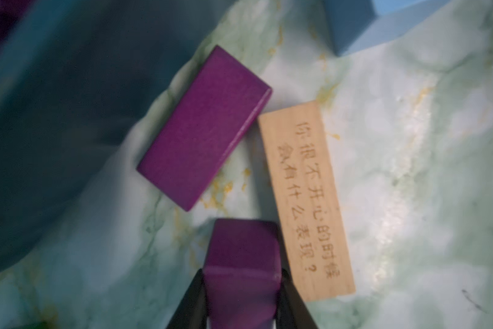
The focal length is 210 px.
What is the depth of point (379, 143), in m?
0.092
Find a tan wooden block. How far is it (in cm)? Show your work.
Location: (306, 201)
Edges: (287, 107), (328, 298)
Size in the image = sqrt((328 - 287)**2 + (298 - 107)**2) = 195 px
Real size ~ 7.4 cm
Depth = focal length * real size / size in the image = 210 * 7.4 / 195 = 8.0 cm
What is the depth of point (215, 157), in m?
0.084
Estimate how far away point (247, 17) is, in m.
0.092
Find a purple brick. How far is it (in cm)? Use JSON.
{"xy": [242, 245], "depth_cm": 8.6}
